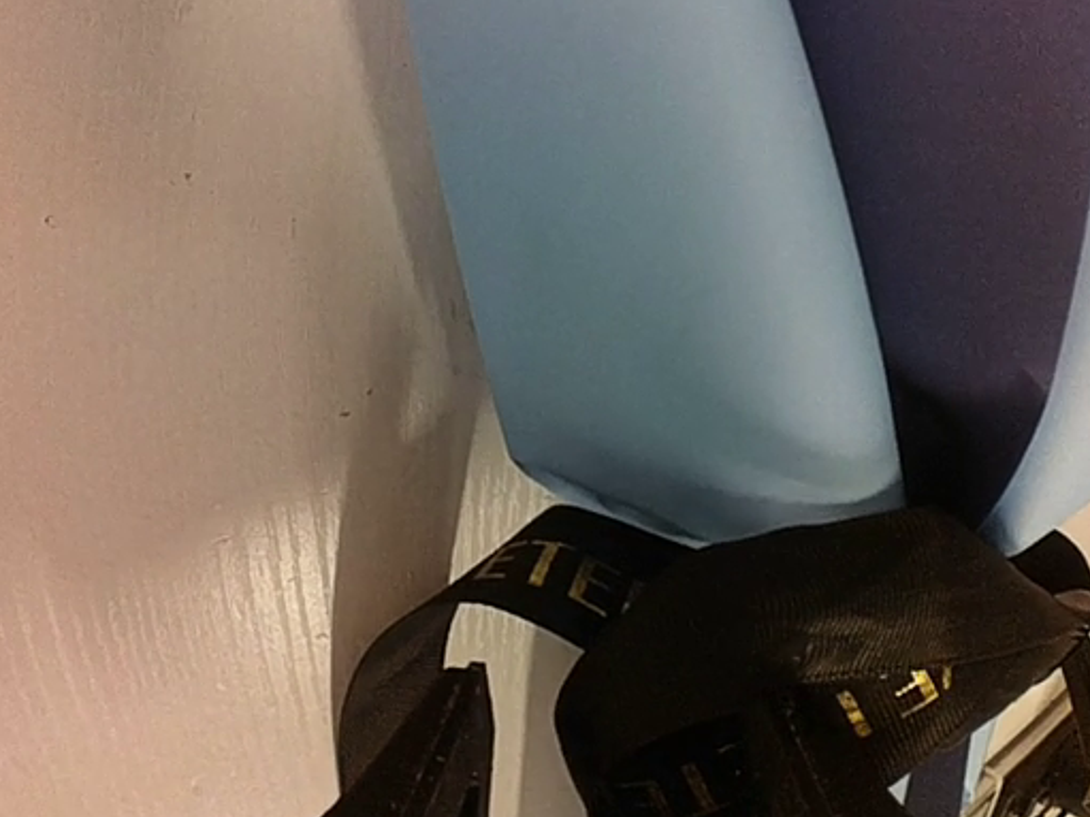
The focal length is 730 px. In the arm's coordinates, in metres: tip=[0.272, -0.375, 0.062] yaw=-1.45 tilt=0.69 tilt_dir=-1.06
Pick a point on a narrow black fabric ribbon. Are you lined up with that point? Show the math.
Narrow black fabric ribbon: pixel (760, 681)
Where the gripper would land if lowered vertically: (628, 695)
Gap right in the picture ≈ 0.005 m
Gap up in the picture ≈ 0.013 m
Picture right, in the arm's axes = (cos(yaw), sin(yaw)) = (cos(-1.45), sin(-1.45)) = (0.121, -0.993)
Picture up, in the arm's axes = (-sin(yaw), cos(yaw)) = (0.993, 0.121)
Move = gap right × picture right + gap up × picture up = 0.005 × (0.121, -0.993) + 0.013 × (0.993, 0.121) = (0.014, -0.003) m
Target = tip + move = (0.272, -0.375) + (0.014, -0.003) = (0.286, -0.378) m
Length of the move = √(0.014² + (-0.003)²) = 0.014 m
Lined up (within 0.02 m)? 0.014 < 0.02, so yes
